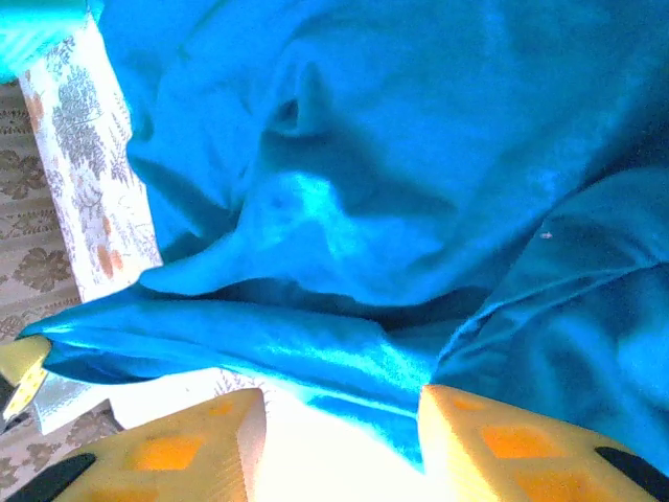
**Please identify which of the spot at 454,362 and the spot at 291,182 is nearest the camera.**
the spot at 454,362

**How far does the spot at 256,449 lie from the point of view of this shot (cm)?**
around 8.5 centimetres

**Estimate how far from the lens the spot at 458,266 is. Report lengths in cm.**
around 15.8 centimetres

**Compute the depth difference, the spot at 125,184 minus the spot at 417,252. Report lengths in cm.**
around 20.0 centimetres

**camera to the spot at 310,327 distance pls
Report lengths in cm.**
around 19.7 centimetres

